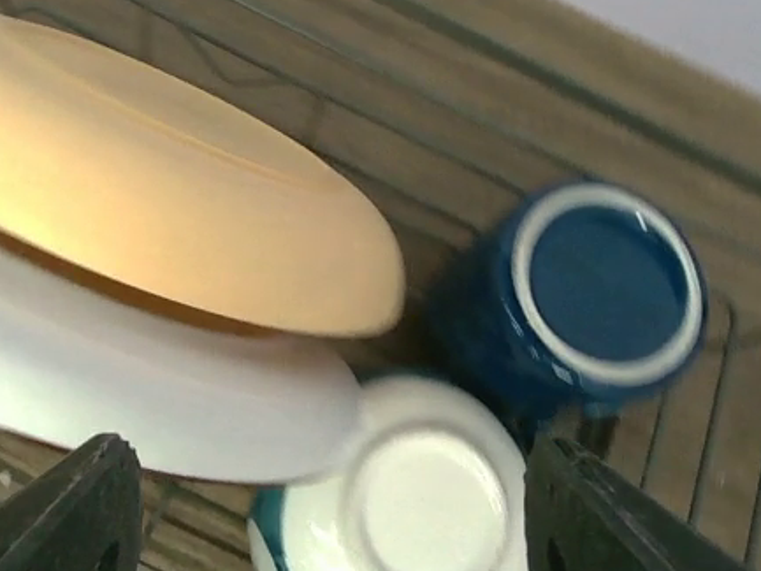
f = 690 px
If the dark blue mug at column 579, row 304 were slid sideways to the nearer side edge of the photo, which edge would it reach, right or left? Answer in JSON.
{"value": "right"}

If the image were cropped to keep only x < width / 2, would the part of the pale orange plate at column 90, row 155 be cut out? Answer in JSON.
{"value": "no"}

